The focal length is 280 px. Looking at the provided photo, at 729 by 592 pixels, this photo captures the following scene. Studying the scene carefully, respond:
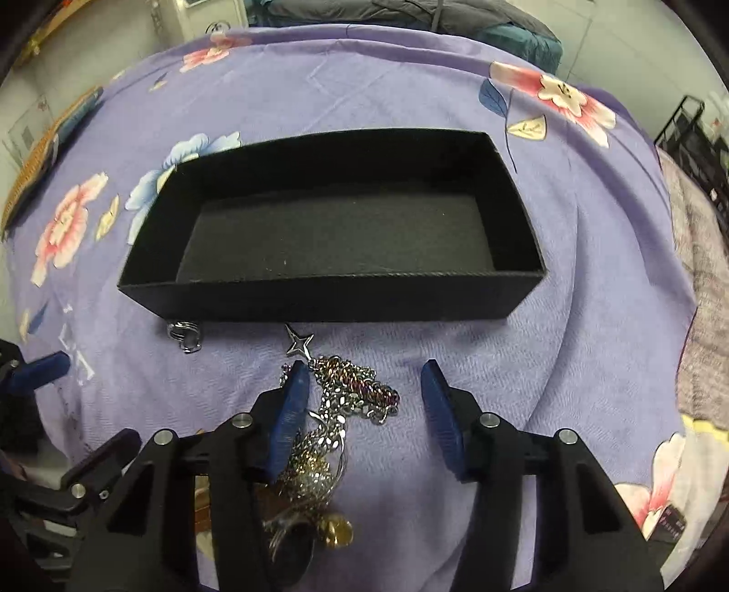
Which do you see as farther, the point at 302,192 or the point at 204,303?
the point at 302,192

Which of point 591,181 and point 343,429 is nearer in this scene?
point 343,429

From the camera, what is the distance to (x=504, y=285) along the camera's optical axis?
0.310ft

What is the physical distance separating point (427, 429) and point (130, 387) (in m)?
0.168

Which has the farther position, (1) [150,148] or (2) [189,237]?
(1) [150,148]

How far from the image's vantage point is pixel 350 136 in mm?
133

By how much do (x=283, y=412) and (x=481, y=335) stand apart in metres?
0.091

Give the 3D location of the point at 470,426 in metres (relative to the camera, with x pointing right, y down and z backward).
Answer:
(0.032, 0.040, -0.074)

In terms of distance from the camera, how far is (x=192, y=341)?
5.15 inches

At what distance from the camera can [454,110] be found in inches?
7.94

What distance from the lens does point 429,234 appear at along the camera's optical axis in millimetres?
148

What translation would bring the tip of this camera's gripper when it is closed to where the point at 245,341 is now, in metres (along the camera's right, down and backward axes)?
(-0.060, -0.013, 0.000)

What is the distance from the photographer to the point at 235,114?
22.8 cm

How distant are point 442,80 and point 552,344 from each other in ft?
0.912

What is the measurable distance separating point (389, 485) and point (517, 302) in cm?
9.4

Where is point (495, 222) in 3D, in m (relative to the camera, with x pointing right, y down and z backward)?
(0.069, -0.037, -0.130)

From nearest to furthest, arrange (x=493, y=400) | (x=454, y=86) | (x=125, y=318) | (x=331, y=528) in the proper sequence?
(x=331, y=528)
(x=493, y=400)
(x=125, y=318)
(x=454, y=86)

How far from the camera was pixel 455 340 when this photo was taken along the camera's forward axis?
0.121 meters

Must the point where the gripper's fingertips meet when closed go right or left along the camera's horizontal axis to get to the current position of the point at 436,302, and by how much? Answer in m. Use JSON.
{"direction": "right", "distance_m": 0.028}

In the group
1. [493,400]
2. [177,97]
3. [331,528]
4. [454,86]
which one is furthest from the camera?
[177,97]

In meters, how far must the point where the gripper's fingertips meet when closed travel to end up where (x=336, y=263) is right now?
0.057

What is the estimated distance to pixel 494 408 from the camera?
0.344 feet

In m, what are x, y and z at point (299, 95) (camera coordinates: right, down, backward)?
(-0.067, -0.207, -0.232)

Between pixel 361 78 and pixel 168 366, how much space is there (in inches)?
12.56

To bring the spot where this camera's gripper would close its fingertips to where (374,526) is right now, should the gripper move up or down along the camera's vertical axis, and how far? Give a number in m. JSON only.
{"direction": "down", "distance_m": 0.061}

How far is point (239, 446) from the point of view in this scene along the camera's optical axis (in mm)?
64

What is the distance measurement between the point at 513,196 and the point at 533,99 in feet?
0.608
